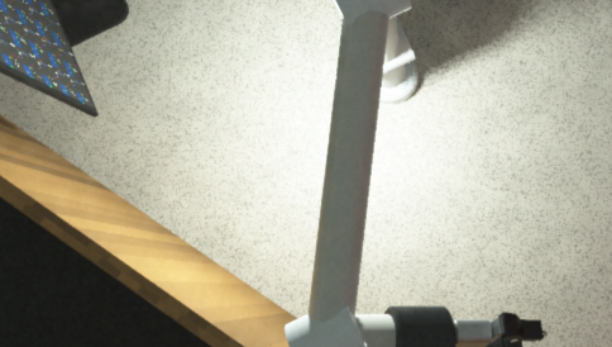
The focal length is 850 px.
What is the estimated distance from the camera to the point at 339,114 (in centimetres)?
92.7

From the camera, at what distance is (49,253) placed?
7.675ft

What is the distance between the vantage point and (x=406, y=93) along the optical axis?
4.455ft

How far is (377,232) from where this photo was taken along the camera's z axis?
136.9 cm

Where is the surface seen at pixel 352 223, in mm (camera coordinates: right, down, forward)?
(50, 54, 923)

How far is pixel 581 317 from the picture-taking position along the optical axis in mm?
1296

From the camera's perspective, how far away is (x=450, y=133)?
4.493 ft

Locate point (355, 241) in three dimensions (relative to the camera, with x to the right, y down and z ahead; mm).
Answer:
(55, 74, 927)

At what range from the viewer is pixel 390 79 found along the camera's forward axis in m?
1.303

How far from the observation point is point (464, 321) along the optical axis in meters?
0.955

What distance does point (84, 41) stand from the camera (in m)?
1.498
